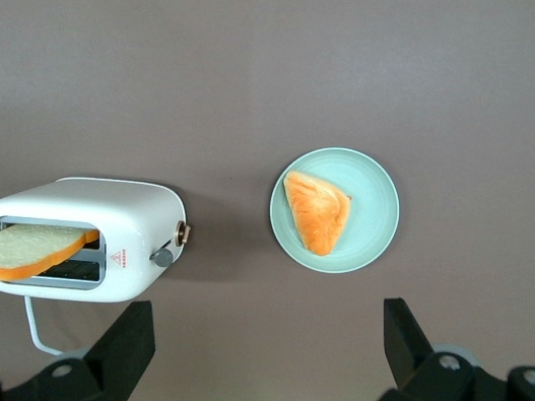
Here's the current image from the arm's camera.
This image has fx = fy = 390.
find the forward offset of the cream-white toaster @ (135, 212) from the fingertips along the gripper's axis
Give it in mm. Close to 340 millimetres.
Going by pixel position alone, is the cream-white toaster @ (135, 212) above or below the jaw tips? In the photo, the cream-white toaster @ (135, 212) is above the jaw tips.
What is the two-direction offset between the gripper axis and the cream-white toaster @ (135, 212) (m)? Move 0.199 metres to the left and 0.055 metres down.
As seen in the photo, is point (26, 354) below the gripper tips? Yes.
